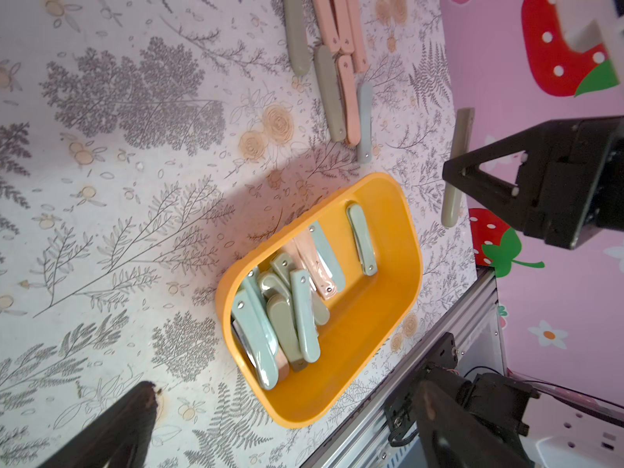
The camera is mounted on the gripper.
I want to know how far the spot at pixel (107, 82) is from the camera.
19.5 cm.
Checking: how far is the spot at pixel (579, 333) from my camera right now?
54.9 cm.
Hey, which is nearer the camera, the spot at pixel (45, 378) or the spot at pixel (252, 145)?
The spot at pixel (45, 378).
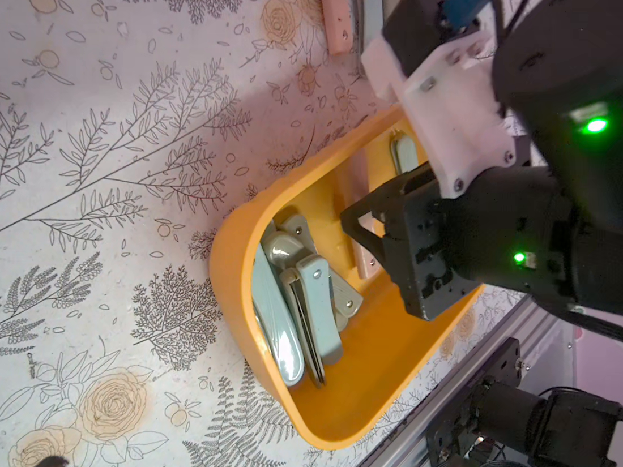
I want to know how far the spot at pixel (543, 21) is from the camera.
12.9 cm.
Checking: how far is the spot at pixel (466, 61) from my camera right now?
19.4 cm.
Hey, which is nearer the camera, the spot at pixel (55, 200) or the spot at pixel (227, 67)?
The spot at pixel (55, 200).
